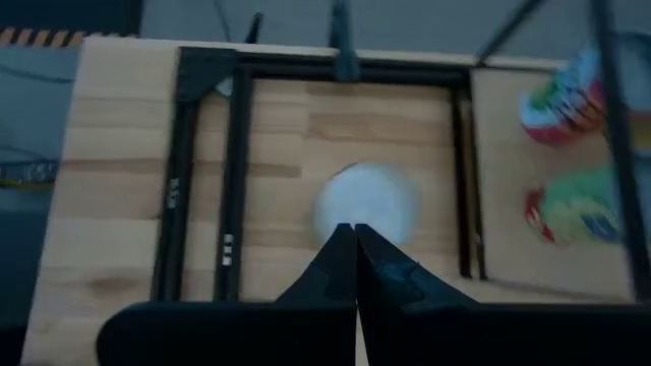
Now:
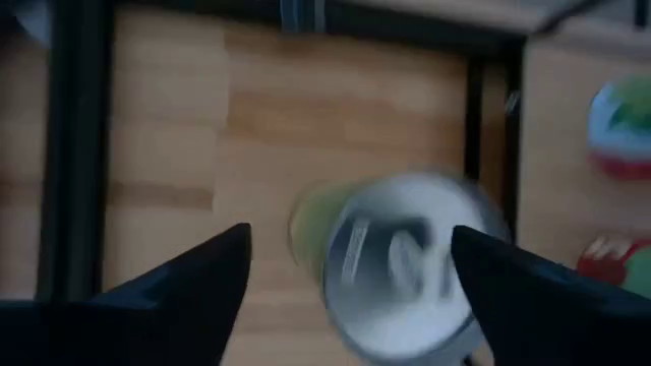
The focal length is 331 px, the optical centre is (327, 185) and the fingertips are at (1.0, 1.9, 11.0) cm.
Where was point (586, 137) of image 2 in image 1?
[520, 122]
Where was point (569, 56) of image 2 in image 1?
[498, 78]
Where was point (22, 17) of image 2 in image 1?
[219, 85]
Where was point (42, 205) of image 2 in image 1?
[224, 174]
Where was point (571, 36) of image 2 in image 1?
[496, 66]
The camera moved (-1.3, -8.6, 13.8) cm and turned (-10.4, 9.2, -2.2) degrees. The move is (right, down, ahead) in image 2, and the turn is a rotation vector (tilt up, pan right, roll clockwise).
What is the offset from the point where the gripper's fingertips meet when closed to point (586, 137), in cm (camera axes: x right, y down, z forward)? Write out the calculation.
Same point in image 1: (520, 122)
Lens distortion: small
Without the rotation = (520, 122) rotated by (10.4, -9.2, 2.2) degrees = (465, 71)
Disparity in x = 465 − 586 = -121 px
Pixels from centre = 465 − 327 = 138 px
Depth = (focal length × move right − pixels from centre × move ahead) / disparity = (331 × (-1.3) − 138 × 13.8) / (-121) = (-430.3 − 1904.4) / (-121) = -2334.7 / (-121) = 19.3 cm
Right of the camera ≈ 15.3 cm
Down from the camera ≈ -2.9 cm
Offset = (right, down, depth) − fingertips = (15.3, -2.9, 19.3) − (1.0, 1.9, 11.0) = (14.3, -4.8, 8.3) cm
Between the fingers? no
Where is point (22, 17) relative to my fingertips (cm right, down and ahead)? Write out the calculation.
Same point in image 1: (219, 85)
Lens distortion: small
Without the rotation = (219, 85) rotated by (10.4, -9.2, 2.2) degrees = (150, -2)
Disparity in x = 150 − 22 = 128 px
Pixels from centre = 150 − 327 = -177 px
Depth = (focal length × move right − pixels from centre × move ahead) / disparity = (331 × (-1.3) − (-177) × 13.8) / 128 = (-430.3 − (-2442.6)) / 128 = 2012.3 / 128 = 15.7 cm
Right of the camera ≈ -14.6 cm
Down from the camera ≈ -8.1 cm
Offset = (right, down, depth) − fingertips = (-14.6, -8.1, 15.7) − (1.0, 1.9, 11.0) = (-15.6, -10.0, 4.7) cm
Between the fingers? no
